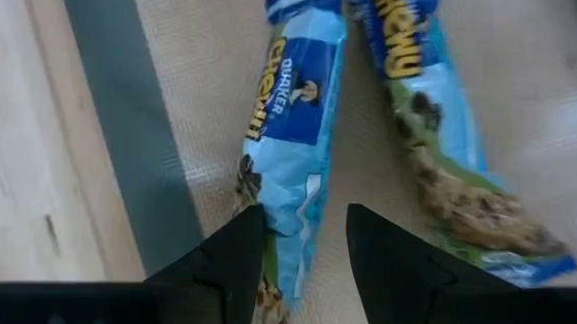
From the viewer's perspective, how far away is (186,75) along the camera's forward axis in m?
0.13

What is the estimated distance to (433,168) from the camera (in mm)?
110

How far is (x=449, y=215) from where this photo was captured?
112 mm

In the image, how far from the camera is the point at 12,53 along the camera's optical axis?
0.411 ft

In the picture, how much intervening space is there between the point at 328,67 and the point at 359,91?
0.03m

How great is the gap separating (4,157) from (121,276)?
0.07 metres

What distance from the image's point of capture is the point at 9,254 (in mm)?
126

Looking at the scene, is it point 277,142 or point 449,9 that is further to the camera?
point 449,9

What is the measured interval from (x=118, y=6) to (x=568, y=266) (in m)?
0.18

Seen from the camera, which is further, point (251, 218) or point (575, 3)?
point (575, 3)

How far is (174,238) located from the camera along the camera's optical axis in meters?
0.13

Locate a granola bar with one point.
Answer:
(290, 181)

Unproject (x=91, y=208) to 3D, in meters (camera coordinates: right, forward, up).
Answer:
(-0.077, 0.127, -0.018)

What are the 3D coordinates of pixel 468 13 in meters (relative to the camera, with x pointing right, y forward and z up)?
(0.070, 0.132, 0.058)

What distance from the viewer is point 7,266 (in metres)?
0.13

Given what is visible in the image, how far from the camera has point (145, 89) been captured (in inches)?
5.02

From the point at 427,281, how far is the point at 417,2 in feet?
0.28

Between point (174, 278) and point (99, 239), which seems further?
point (99, 239)
